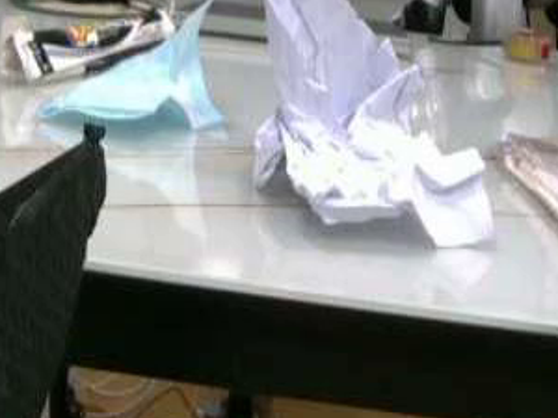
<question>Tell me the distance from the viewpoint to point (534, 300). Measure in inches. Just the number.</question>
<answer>10</answer>
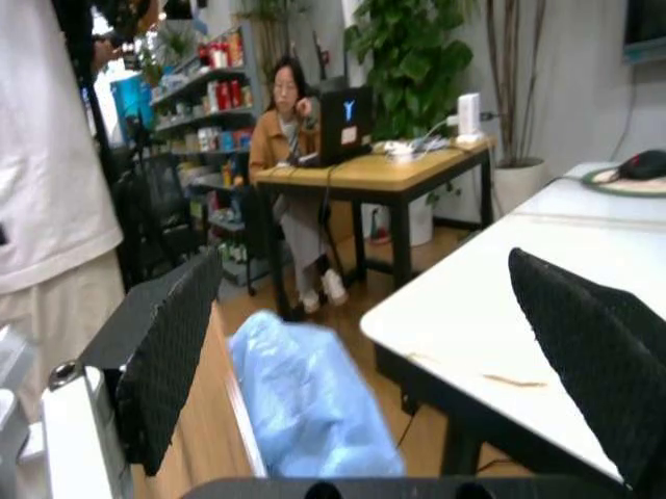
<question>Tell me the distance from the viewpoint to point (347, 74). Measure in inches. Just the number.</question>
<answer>128</answer>
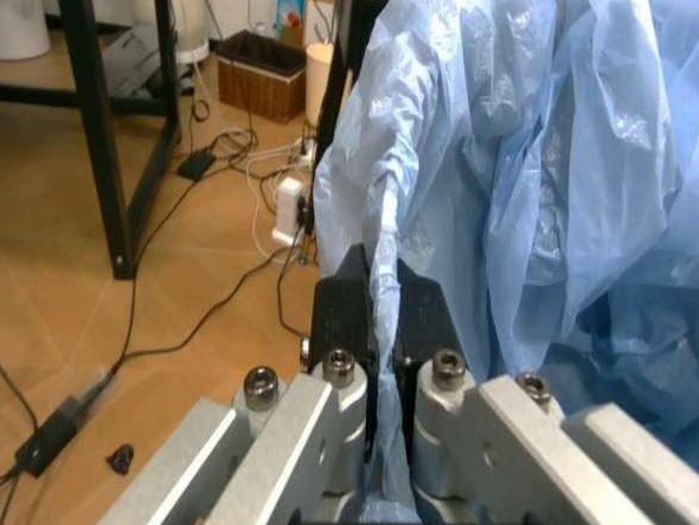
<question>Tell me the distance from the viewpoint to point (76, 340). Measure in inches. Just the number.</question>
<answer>37</answer>
